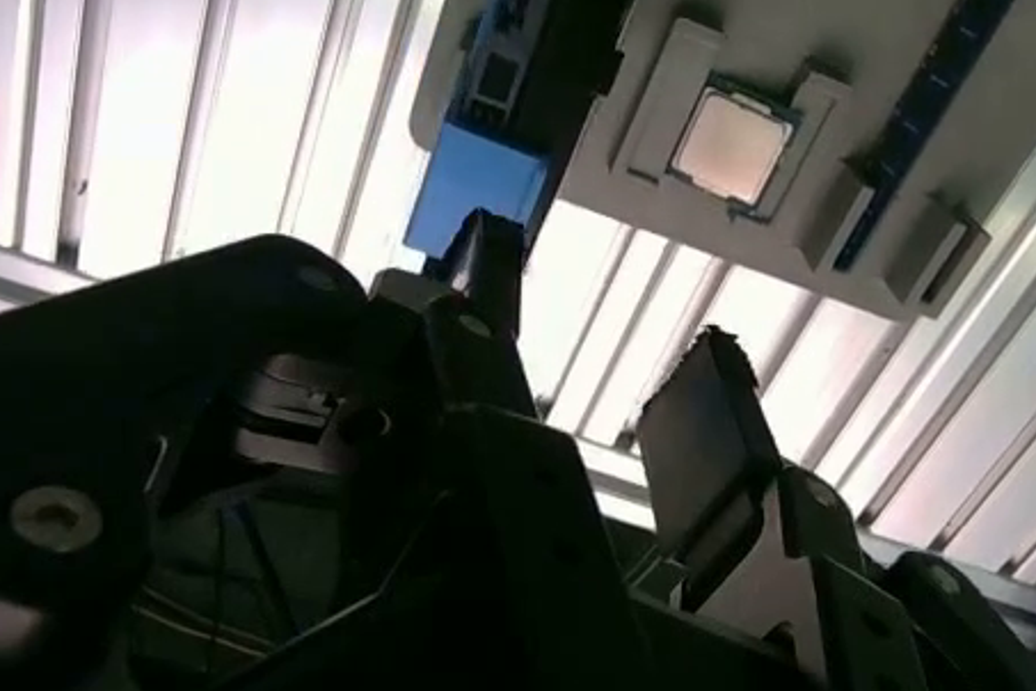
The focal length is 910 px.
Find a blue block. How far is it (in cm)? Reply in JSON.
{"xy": [479, 172], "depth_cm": 16.8}
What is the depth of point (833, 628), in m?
0.089
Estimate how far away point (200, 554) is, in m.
1.471
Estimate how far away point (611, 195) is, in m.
0.328
